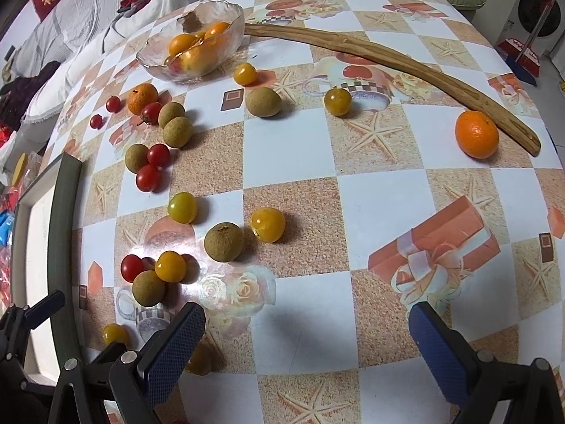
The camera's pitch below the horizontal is 69°.
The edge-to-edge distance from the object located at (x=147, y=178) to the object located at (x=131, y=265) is 2 inches.
